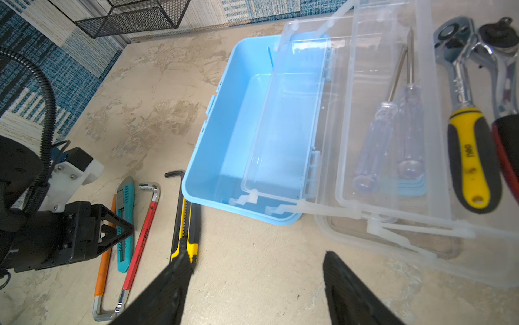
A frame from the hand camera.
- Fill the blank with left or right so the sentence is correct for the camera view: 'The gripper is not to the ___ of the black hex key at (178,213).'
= left
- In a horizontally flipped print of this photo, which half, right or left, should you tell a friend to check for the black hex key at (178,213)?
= right
